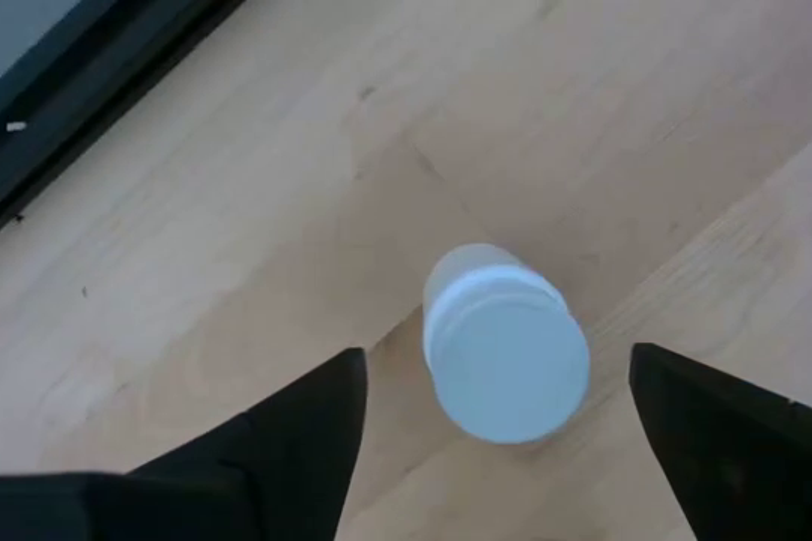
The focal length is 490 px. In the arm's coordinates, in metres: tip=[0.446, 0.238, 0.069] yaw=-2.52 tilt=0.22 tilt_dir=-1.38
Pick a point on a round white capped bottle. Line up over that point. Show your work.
Round white capped bottle: at (502, 349)
Where the gripper would land: (493, 355)
Gap right in the image ~ 0.002 m
Gap up in the image ~ 0.001 m
Image right, in the arm's axes = (cos(yaw), sin(yaw)) = (cos(-2.52), sin(-2.52)) = (-0.813, -0.582)
Image up, in the arm's axes = (-sin(yaw), cos(yaw)) = (0.582, -0.813)
Move = gap right * image right + gap up * image up = 0.002 * (-0.813, -0.582) + 0.001 * (0.582, -0.813) = (-0.001, -0.002) m
Goal = tip + move = (0.446, 0.238) + (-0.001, -0.002) = (0.445, 0.236) m
Distance to move = sqrt((-0.001)**2 + (-0.002)**2) = 0.002 m
Already lined up (within 0.02 m)? 0.002 < 0.02, so yes
